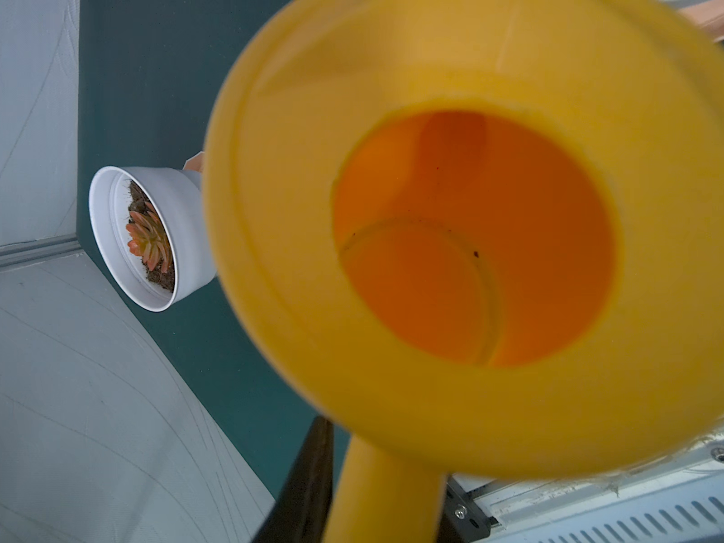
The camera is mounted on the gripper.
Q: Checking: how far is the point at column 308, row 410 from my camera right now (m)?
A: 0.420 m
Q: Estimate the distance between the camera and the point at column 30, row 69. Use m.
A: 0.422 m
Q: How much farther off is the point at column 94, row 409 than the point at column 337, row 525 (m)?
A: 0.468 m
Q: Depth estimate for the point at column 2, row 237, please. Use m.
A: 0.558 m
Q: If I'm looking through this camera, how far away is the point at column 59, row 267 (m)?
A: 0.631 m
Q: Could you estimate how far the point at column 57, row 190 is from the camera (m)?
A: 0.562 m
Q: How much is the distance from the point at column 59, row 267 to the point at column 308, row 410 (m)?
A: 0.627 m
